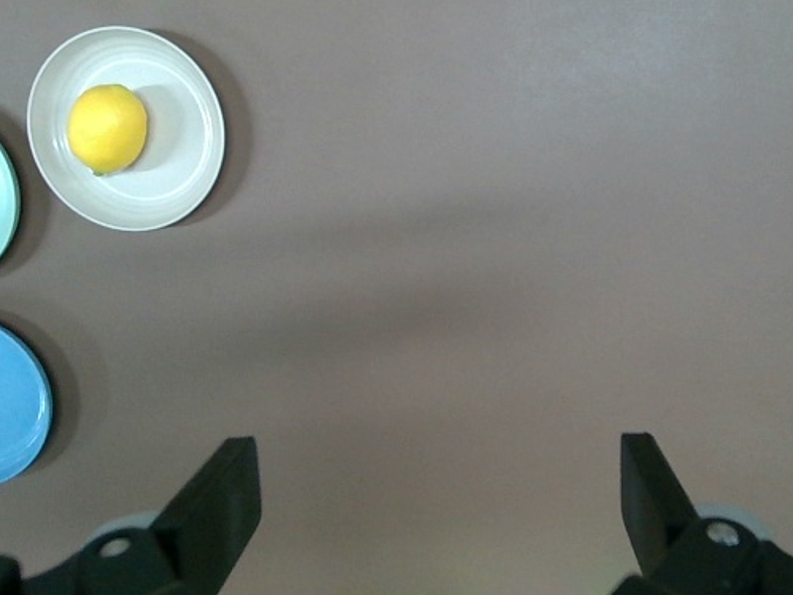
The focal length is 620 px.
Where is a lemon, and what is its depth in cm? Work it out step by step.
Position in the image: (108, 113)
Edge pixels: (107, 85), (107, 172)
Size in the image = 172 - 85 = 87 px
Physical size ≈ 8.1 cm
Distance from the camera = focal length · physical size / size in the image = 620 · 8.1 / 87 = 57.7 cm
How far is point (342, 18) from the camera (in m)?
0.59
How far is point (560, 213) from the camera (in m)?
0.61
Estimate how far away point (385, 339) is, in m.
0.64
